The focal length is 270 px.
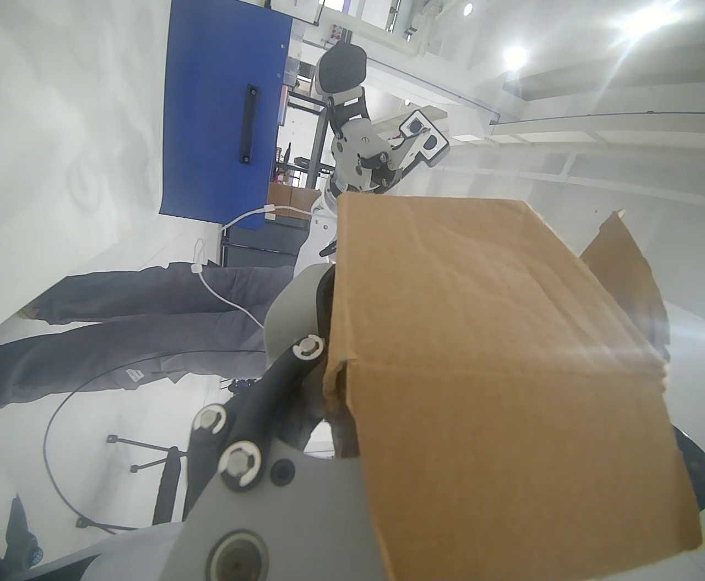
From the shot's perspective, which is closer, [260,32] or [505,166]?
[260,32]

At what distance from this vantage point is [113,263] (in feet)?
4.78

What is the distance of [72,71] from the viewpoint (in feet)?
0.67

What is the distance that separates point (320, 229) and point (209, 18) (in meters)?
0.41

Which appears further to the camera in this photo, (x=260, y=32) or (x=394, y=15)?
(x=394, y=15)

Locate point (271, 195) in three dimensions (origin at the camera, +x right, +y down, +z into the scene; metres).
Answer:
(-0.191, -0.256, 0.708)

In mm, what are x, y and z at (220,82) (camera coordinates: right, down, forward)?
(-218, -372, 451)

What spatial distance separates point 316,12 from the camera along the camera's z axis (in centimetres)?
416.6

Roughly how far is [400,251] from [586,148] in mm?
6167

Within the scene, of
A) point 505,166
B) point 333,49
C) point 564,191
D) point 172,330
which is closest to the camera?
point 333,49

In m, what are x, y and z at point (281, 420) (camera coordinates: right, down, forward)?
(-0.016, 0.034, 0.068)

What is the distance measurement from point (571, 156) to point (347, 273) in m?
6.19

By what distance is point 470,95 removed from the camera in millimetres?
4995

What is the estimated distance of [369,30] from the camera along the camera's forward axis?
449.3cm

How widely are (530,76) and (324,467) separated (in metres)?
6.46

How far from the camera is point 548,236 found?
0.09m

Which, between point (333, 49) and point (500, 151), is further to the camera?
point (500, 151)

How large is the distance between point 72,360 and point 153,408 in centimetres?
192.2

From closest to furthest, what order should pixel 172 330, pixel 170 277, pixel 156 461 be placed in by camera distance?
pixel 172 330 < pixel 170 277 < pixel 156 461

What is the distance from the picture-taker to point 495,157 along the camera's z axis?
547.2cm

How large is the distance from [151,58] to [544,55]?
19.449 ft

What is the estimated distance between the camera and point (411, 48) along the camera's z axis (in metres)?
4.69

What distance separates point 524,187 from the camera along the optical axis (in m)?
5.25
